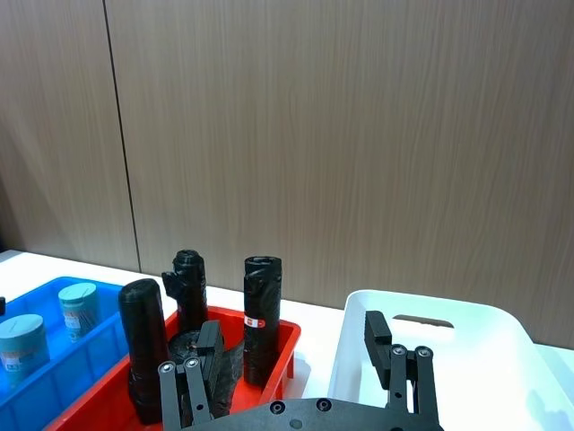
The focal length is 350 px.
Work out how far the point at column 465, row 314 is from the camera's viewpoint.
43.1 cm
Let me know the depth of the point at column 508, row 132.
46.8 cm
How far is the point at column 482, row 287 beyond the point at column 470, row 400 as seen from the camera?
11.9 cm
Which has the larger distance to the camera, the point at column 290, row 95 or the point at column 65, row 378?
the point at column 290, row 95
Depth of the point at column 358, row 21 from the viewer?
48.6 cm
